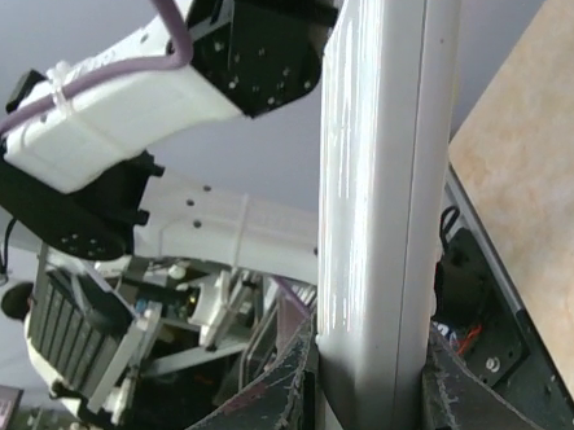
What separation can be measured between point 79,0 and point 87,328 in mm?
429

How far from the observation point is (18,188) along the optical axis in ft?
1.39

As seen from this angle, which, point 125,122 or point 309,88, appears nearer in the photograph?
point 309,88

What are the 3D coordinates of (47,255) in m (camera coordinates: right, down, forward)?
(-0.327, 0.059, 0.848)

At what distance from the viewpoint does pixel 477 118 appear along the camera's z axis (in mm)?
693

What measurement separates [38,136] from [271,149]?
1.409ft

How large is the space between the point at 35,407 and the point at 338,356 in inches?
140.45

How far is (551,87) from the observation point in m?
0.57

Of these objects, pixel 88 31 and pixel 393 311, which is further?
pixel 88 31

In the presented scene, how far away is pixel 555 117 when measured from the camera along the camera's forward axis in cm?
54.5

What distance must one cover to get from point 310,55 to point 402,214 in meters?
0.20

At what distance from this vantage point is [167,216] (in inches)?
18.73

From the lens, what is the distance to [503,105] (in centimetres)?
64.5

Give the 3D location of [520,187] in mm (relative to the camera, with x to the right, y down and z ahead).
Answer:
(246, -31, 563)

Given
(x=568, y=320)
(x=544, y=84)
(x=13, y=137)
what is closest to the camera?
(x=13, y=137)

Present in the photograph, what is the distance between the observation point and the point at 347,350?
10.1 centimetres

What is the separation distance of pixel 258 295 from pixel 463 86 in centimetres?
85.8

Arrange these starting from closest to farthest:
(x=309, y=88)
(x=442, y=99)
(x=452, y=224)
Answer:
(x=442, y=99), (x=309, y=88), (x=452, y=224)

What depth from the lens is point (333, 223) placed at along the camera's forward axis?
0.10 meters

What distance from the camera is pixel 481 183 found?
0.63 meters

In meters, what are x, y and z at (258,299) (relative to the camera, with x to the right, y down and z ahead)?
(-0.067, 0.216, 1.445)

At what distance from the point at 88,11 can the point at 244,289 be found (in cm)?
88.2

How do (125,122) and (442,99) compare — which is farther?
(125,122)
